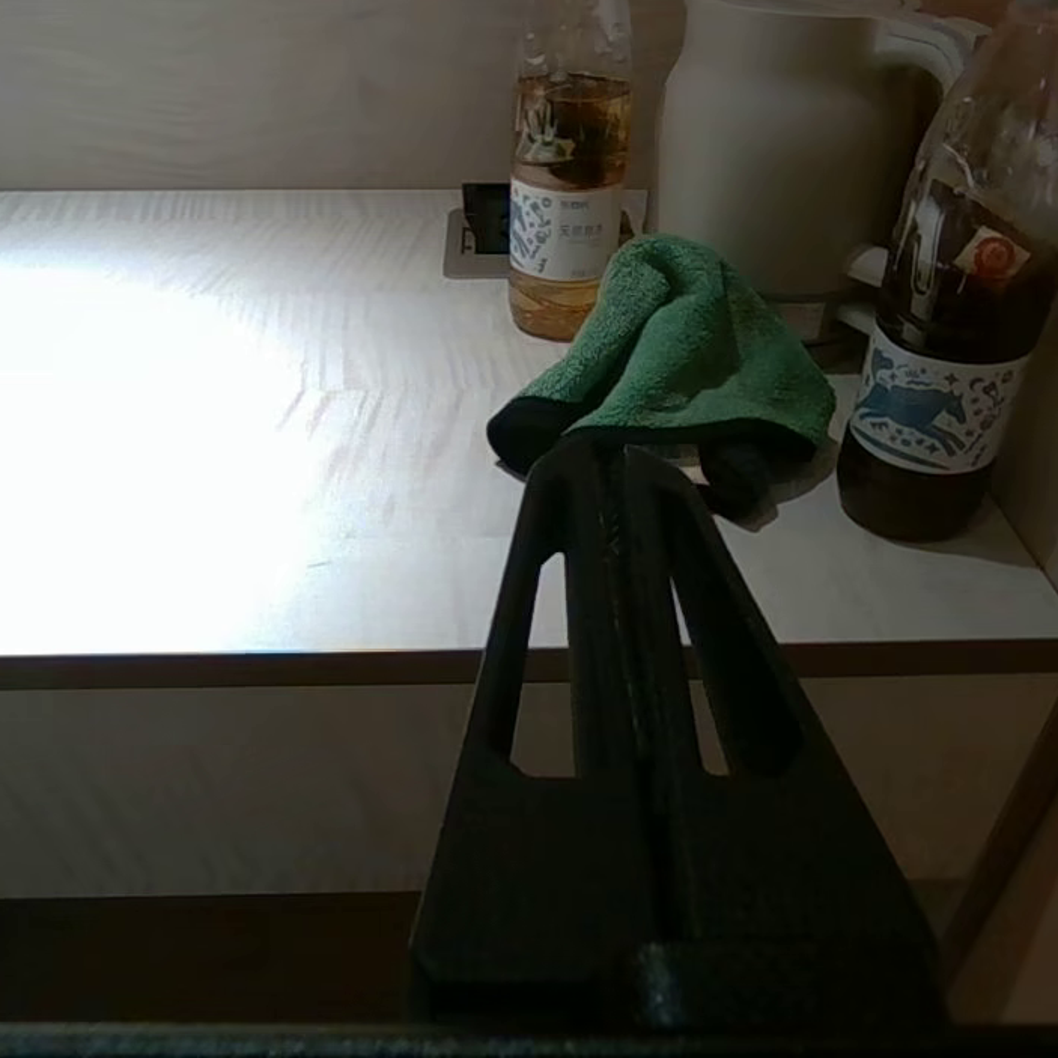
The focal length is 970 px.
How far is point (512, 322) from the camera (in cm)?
59.7
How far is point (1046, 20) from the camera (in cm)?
31.7
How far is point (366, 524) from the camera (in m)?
0.437
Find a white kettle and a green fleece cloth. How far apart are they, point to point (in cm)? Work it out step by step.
White kettle: pixel (792, 130), depth ≈ 47.6 cm
Green fleece cloth: pixel (685, 370), depth ≈ 43.8 cm
Difference in the image plane ≈ 13.8 cm
Depth difference = 47.6 - 43.8 = 3.8 cm
Straight-line distance = √(difference in the image plane² + depth difference²) = √(13.8² + 3.8²) = 14.3 cm
